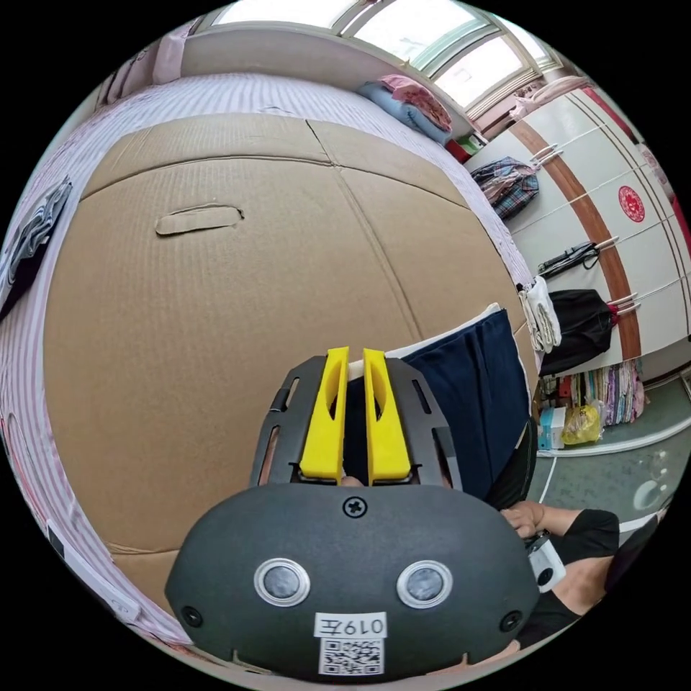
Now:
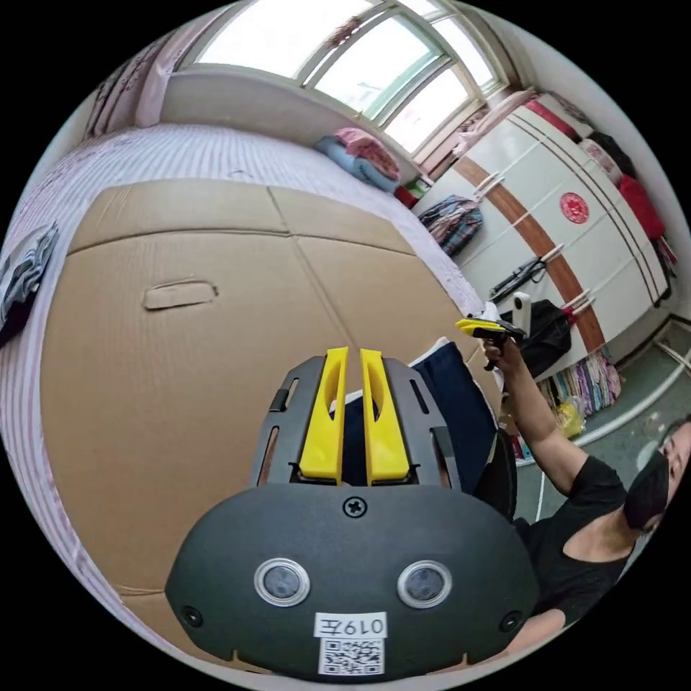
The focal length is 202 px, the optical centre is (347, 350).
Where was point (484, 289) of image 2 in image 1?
[534, 263]
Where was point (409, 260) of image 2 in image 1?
[462, 212]
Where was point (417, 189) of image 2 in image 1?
[470, 145]
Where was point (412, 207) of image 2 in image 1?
[464, 162]
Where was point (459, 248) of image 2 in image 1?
[512, 214]
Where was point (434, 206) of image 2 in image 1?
[487, 165]
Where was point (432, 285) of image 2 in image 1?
[484, 243]
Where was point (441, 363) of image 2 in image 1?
[492, 331]
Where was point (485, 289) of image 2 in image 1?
[535, 263]
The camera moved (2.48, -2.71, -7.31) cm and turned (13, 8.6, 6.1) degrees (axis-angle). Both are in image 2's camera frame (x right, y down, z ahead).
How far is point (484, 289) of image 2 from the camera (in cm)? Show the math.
In image 1: (534, 263)
Lens distortion: too large to triangulate
Depth ~ 269.5 cm
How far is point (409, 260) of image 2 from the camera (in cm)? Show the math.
In image 1: (462, 212)
Lens distortion: too large to triangulate
Depth ~ 114.1 cm
